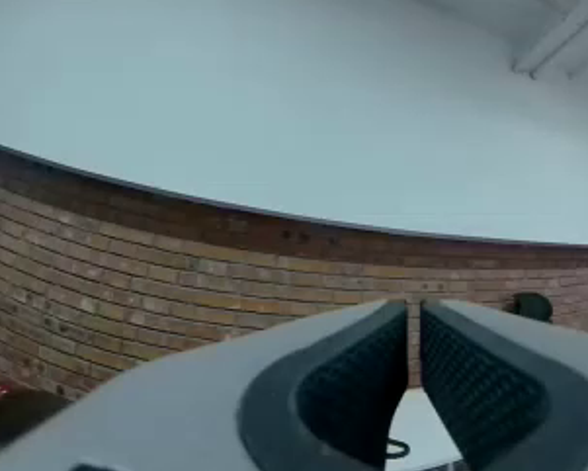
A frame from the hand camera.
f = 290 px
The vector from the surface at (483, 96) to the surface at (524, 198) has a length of sixty-nine centimetres.
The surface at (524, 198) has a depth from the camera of one hundred twenty-five centimetres.
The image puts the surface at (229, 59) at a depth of one hundred twenty-five centimetres.
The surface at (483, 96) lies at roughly one hundred thirty-seven centimetres from the camera.
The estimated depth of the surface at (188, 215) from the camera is one hundred twenty-six centimetres.
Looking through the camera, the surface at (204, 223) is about one hundred twenty-six centimetres away.
